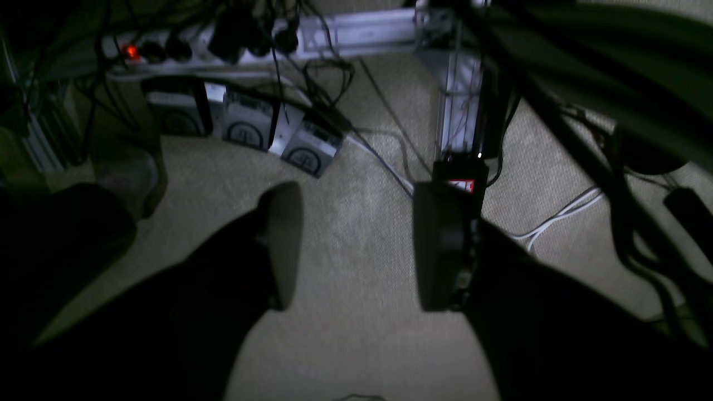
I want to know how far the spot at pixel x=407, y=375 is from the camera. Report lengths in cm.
117.2

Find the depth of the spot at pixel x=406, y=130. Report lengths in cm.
63.5

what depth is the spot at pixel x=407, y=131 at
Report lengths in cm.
63.5

